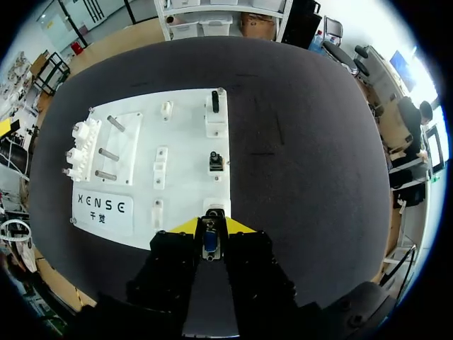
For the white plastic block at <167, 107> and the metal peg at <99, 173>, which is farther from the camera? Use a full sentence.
Ranking the white plastic block at <167, 107> and the metal peg at <99, 173> by depth, the farther comes out as the white plastic block.
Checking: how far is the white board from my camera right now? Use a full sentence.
The estimated depth of the white board from the camera is 19.4 centimetres.
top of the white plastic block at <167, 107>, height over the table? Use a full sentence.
The top of the white plastic block at <167, 107> is 2.1 centimetres above the table.
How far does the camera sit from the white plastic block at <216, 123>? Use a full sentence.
The photo places the white plastic block at <216, 123> at a depth of 19.2 centimetres.
